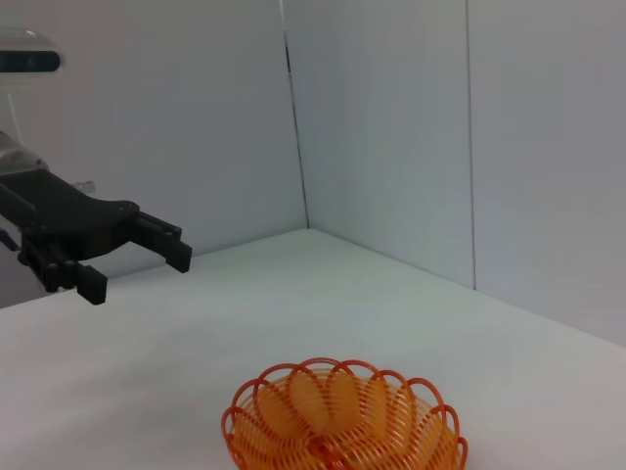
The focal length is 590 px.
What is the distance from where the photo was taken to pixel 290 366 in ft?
1.481

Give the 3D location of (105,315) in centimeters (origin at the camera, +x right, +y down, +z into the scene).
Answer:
(-25.9, 9.6, 72.1)

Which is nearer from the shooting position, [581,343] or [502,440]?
[502,440]

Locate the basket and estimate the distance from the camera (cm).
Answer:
(342, 422), 42.3 cm

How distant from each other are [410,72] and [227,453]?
440mm

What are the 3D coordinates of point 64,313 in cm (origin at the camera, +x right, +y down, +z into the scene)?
(-31.8, 9.6, 74.5)

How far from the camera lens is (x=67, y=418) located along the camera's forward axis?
19.84 inches

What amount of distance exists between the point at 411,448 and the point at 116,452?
223 millimetres

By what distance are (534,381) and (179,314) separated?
0.400m

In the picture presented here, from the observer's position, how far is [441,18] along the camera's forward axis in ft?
1.951

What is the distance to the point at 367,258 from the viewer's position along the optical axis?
31.80 inches

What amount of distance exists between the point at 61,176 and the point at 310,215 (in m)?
0.377

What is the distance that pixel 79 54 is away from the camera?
0.771 metres

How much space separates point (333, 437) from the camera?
16.24 inches

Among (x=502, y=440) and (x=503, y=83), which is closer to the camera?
(x=502, y=440)

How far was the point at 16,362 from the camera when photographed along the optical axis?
2.042 feet

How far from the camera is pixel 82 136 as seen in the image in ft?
2.612

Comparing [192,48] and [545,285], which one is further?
[192,48]
